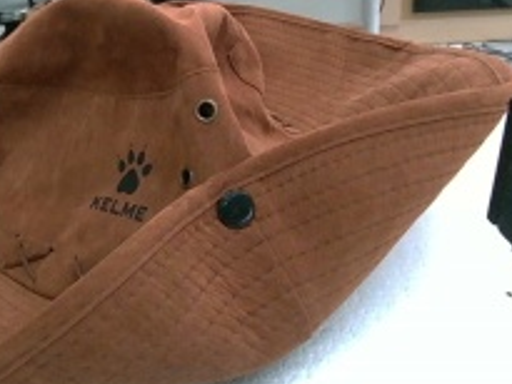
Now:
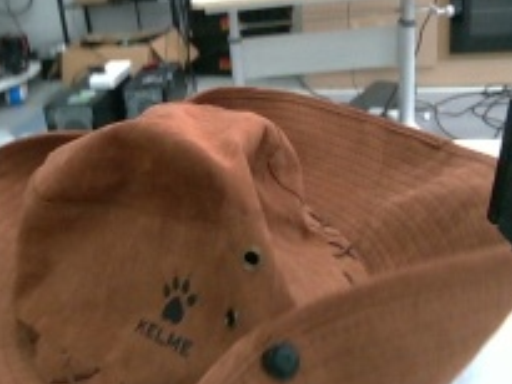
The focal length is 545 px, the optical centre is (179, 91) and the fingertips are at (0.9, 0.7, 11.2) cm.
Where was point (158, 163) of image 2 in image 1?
[111, 32]
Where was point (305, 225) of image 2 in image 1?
[266, 120]
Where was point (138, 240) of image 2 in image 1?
[92, 120]
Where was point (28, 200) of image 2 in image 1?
out of view
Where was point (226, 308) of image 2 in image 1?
[181, 169]
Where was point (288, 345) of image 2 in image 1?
[244, 193]
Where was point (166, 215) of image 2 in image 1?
[120, 92]
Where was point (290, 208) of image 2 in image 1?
[251, 100]
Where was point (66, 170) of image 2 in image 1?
[15, 48]
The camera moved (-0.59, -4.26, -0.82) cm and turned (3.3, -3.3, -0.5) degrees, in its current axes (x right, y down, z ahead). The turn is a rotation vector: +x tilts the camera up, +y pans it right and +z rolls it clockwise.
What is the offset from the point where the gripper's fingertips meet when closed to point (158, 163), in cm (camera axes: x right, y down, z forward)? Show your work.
Same point in image 1: (111, 32)
Lens distortion: small
Corrected for the turn = (111, 32) rotated by (-3.3, 3.3, 0.5) degrees = (143, 63)
Parallax in y = 63 - 163 = -100 px
Pixels from centre = 63 - 91 = -28 px
Depth = (focal length · move down - pixels from centre · move ahead) / parallax = (545 · (-4.26) - (-28) · (-0.82)) / (-100) = (-2321.7 - 22.96) / (-100) = -2344.66 / (-100) = 23.4 cm
Right of the camera = (x - centre x) · depth / focal length = (158 - 179) · 23.4 / 545 = -0.9 cm
Down from the camera = (y - centre y) · depth / focal length = (163 - 91) · 23.4 / 545 = 3.1 cm
From the fingertips = (right, down, depth) - fingertips = (-0.9, 3.1, 23.4) - (0.9, 0.7, 11.2) = (-1.8, 2.4, 12.2) cm
If I closed now, would that point be between the fingertips? no
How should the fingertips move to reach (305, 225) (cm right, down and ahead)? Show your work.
Same point in image 1: (266, 120)
Lens distortion: small
Corrected for the turn = (266, 120) rotated by (-3.3, 3.3, 0.5) degrees = (299, 153)
Parallax in y = 153 - 225 = -72 px
Pixels from centre = 153 - 91 = 62 px
Depth = (focal length · move down - pixels from centre · move ahead) / parallax = (545 · (-4.26) - 62 · (-0.82)) / (-72) = (-2321.7 - (-50.84)) / (-72) = -2270.86 / (-72) = 31.5 cm
Right of the camera = (x - centre x) · depth / focal length = (305 - 179) · 31.5 / 545 = 7.3 cm
Down from the camera = (y - centre y) · depth / focal length = (225 - 91) · 31.5 / 545 = 7.7 cm
From the fingertips = (right, down, depth) - fingertips = (7.3, 7.7, 31.5) - (0.9, 0.7, 11.2) = (6.4, 7.0, 20.3) cm
If I closed now, would that point be between the fingertips? no
